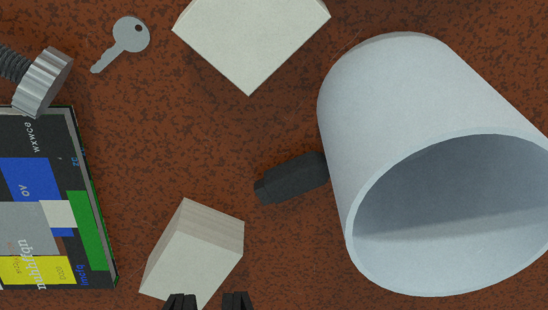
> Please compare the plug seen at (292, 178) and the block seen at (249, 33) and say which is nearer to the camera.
Should be the block.
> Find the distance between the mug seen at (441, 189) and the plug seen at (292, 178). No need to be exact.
Close to 9cm.
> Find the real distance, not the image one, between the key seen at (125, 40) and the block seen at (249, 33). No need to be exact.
It's about 7cm.
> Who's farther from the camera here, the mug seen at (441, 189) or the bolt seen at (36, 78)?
My answer is the mug.
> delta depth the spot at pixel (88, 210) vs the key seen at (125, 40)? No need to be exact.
5cm more distance.
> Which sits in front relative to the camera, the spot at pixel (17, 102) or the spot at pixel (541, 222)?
the spot at pixel (541, 222)
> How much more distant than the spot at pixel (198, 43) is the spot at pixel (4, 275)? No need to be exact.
The spot at pixel (4, 275) is farther by 11cm.
